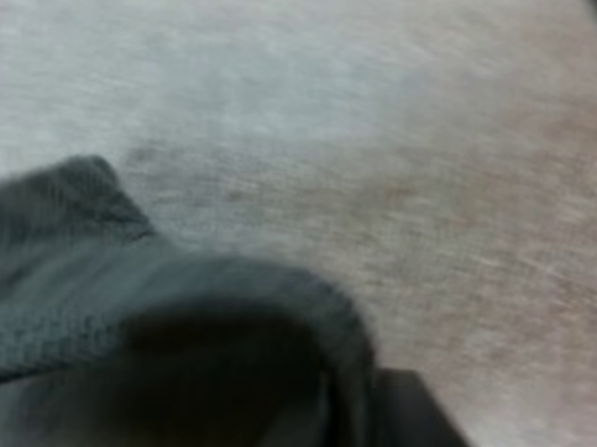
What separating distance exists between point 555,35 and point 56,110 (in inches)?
7.12

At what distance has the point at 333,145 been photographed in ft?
0.845

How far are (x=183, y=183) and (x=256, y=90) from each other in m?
0.042

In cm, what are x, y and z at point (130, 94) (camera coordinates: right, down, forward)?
(-6.1, -4.7, 27.6)

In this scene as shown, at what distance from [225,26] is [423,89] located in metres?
0.075

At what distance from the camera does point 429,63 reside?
0.829 feet

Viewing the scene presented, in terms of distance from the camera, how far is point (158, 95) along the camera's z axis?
0.273m

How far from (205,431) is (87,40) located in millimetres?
167

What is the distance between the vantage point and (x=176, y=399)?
7.29 inches

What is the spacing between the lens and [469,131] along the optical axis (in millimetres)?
248

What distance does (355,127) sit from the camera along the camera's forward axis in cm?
25.6

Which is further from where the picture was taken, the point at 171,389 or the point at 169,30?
the point at 169,30

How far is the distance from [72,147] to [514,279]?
0.540ft

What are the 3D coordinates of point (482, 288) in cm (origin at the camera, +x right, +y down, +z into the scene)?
(6.0, 2.1, 24.3)

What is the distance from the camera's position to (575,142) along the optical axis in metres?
0.240

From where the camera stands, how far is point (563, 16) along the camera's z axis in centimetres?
24.4

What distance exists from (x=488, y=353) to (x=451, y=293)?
2.2cm

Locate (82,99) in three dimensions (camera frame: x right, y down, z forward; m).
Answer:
(-0.080, -0.046, 0.283)

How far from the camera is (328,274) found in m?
0.254
